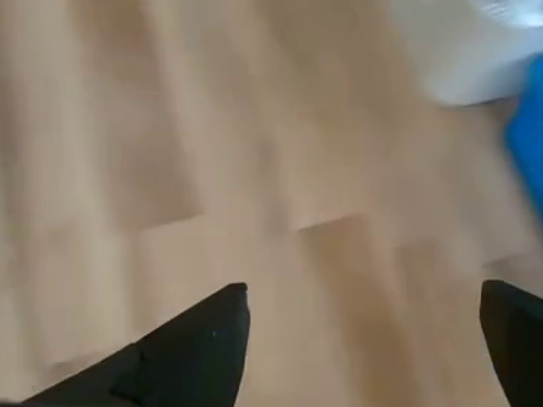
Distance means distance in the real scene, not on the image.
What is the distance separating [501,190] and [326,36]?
13.7cm

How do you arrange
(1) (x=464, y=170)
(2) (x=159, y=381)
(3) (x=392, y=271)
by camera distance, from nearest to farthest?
(2) (x=159, y=381), (3) (x=392, y=271), (1) (x=464, y=170)

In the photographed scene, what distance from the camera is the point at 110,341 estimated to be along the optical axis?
8.35 inches

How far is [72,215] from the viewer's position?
23.0 centimetres

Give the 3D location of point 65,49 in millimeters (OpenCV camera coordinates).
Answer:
(-106, -80, 260)

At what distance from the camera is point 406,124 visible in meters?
0.26

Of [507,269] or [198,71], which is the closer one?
[507,269]

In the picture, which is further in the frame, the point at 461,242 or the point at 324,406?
the point at 461,242

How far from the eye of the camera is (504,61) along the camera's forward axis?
0.22 m

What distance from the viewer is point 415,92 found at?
270 mm

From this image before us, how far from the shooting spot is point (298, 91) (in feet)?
0.86

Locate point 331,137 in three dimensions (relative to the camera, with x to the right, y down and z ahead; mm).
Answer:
(34, -36, 255)

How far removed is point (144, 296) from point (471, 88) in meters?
0.20

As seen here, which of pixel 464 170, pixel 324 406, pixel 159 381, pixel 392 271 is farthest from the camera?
pixel 464 170

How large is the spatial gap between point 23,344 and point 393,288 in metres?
0.17

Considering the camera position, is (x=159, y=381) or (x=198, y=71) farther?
(x=198, y=71)

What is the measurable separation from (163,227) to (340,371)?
108 mm

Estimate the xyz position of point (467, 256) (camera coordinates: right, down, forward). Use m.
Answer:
(0.105, 0.028, 0.238)

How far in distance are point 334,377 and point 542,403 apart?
0.15 m

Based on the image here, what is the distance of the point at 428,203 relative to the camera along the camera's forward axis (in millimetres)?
247

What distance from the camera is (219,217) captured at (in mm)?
235

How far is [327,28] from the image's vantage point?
280mm

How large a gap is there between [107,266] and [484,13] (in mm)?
202
